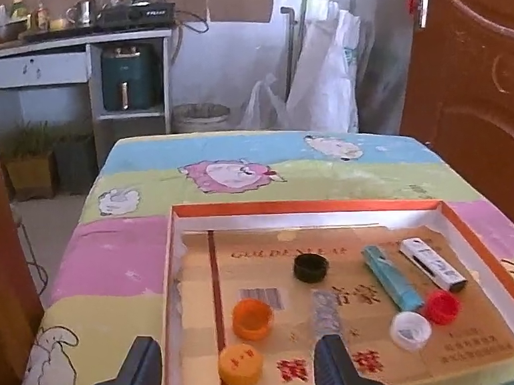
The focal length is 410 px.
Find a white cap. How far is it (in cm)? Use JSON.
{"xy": [410, 329], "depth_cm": 28.9}
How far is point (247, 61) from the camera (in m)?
2.019
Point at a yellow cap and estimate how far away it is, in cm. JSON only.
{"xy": [238, 362], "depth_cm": 26.4}
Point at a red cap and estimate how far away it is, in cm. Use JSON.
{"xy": [443, 308], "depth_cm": 31.5}
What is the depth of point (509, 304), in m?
0.310
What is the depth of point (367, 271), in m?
0.361
